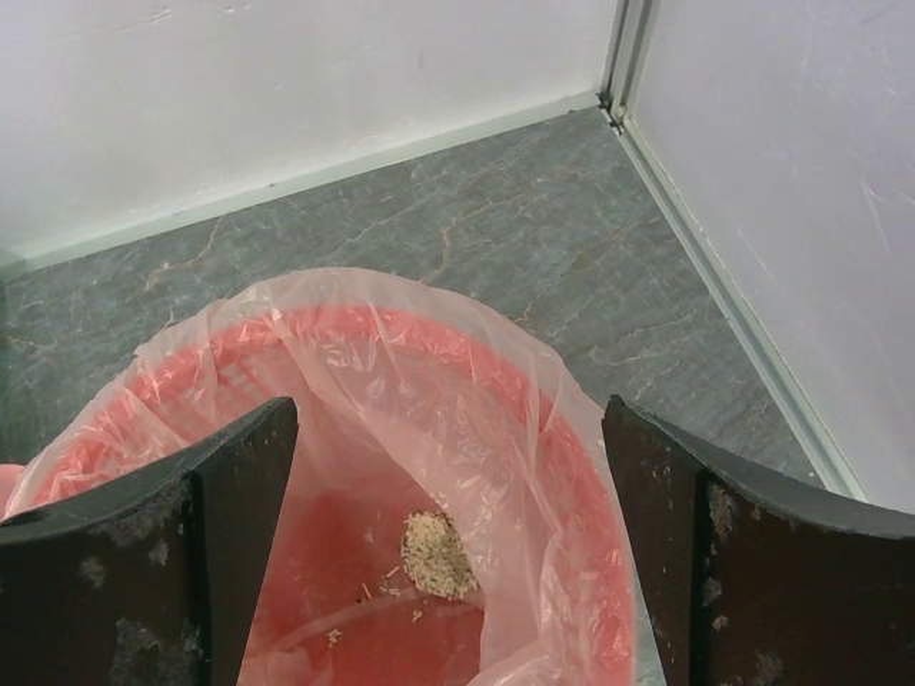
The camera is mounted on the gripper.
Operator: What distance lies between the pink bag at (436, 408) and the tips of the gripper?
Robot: 128 mm
